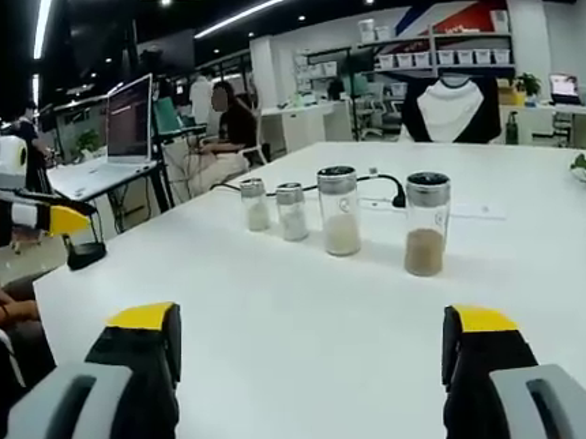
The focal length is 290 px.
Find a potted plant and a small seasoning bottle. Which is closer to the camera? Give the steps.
Potted plant: pixel (528, 83), depth: about 221.4 cm
Small seasoning bottle: pixel (289, 194), depth: about 45.2 cm
Compare the depths: 45.2 < 221.4
Answer: small seasoning bottle
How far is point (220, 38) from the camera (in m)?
5.812
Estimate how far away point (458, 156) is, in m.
0.831
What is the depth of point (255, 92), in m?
6.428
